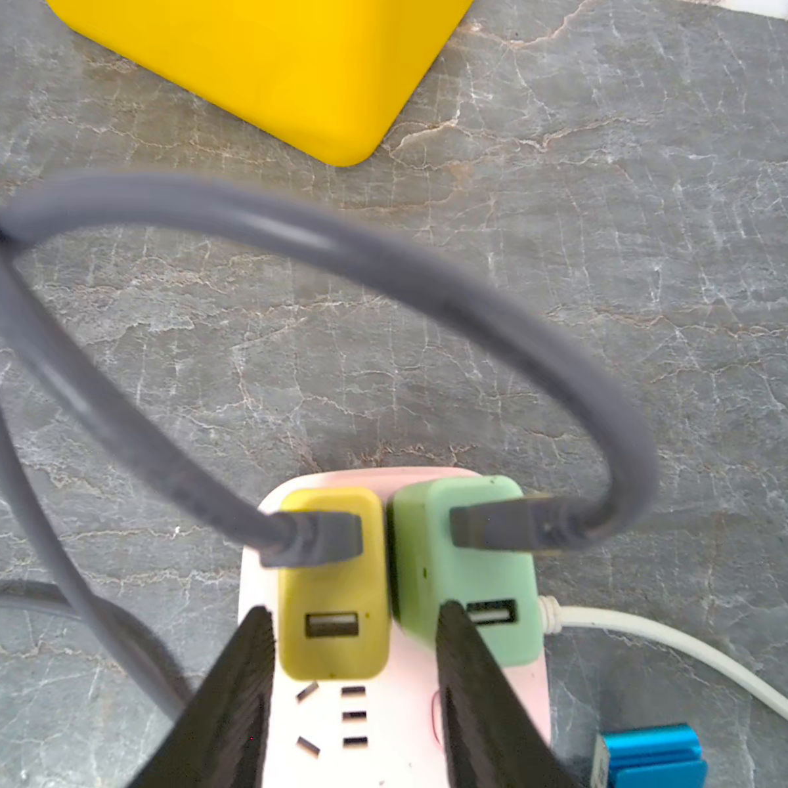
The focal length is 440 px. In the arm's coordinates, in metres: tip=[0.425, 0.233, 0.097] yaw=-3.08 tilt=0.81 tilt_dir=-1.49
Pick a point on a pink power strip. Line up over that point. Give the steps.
Pink power strip: at (353, 734)
Where the gripper would land: (350, 631)
Error right in the image ≈ -0.001 m
Error up in the image ≈ -0.031 m
Image right, in the arm's axes = (cos(yaw), sin(yaw)) = (cos(-3.08), sin(-3.08)) = (-0.998, -0.062)
Image up, in the arm's axes = (-sin(yaw), cos(yaw)) = (0.062, -0.998)
Move = error right * image right + error up * image up = -0.001 * (-0.998, -0.062) + (-0.031) * (0.062, -0.998) = (-0.001, 0.031) m
Target = tip + move = (0.425, 0.233) + (-0.001, 0.031) = (0.424, 0.264) m
Length of the move = sqrt((-0.001)^2 + 0.031^2) = 0.031 m
Already lined up (within 0.02 m)? 0.031 >= 0.02, so no
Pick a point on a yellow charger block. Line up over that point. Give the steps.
Yellow charger block: at (335, 644)
Where the gripper would land: (350, 631)
Error right in the image ≈ -0.004 m
Error up in the image ≈ -0.003 m
Image right, in the arm's axes = (cos(yaw), sin(yaw)) = (cos(-3.08), sin(-3.08)) = (-0.998, -0.062)
Image up, in the arm's axes = (-sin(yaw), cos(yaw)) = (0.062, -0.998)
Move = error right * image right + error up * image up = -0.004 * (-0.998, -0.062) + (-0.003) * (0.062, -0.998) = (0.004, 0.003) m
Target = tip + move = (0.425, 0.233) + (0.004, 0.003) = (0.429, 0.236) m
Length of the move = sqrt(0.004^2 + 0.003^2) = 0.005 m
Already lined up (within 0.02 m)? 0.005 < 0.02, so yes
